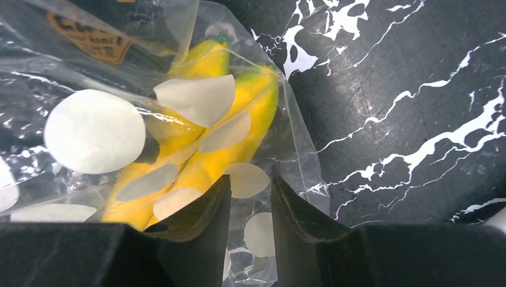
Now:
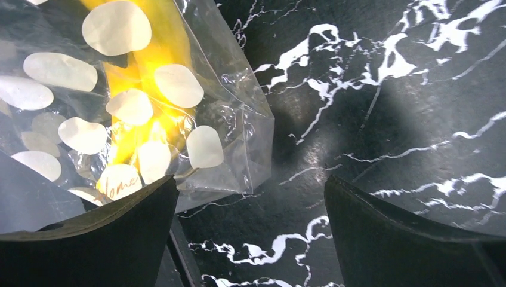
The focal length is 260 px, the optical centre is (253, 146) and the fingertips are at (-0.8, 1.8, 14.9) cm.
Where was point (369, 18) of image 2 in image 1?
[263, 12]
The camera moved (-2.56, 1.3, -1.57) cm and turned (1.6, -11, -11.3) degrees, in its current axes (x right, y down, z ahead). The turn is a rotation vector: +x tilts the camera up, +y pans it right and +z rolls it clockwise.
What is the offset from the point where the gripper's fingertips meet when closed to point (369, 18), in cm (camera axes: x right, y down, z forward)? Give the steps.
Match in image 1: (263, 12)
Lens distortion: small
Without the rotation = (263, 12) rotated by (-1.6, 11, 11.3) degrees = (340, 26)
Shift in x = 340 - 369 = -29 px
Pixels from centre = 340 - 253 = 87 px
Depth = (focal length * move right - pixels from centre * move ahead) / shift = (260 * (-2.56) - 87 * (-1.57)) / (-29) = (-665.6 - (-136.59)) / (-29) = -529.01 / (-29) = 18.2 cm
Right of the camera ~ 8.3 cm
Down from the camera ~ -9.1 cm
From the fingertips = (right, down, depth) - fingertips = (8.3, -9.1, 18.2) - (-0.8, 1.8, 14.9) = (9.1, -10.9, 3.3) cm
If I closed now, would that point be between the fingertips? no
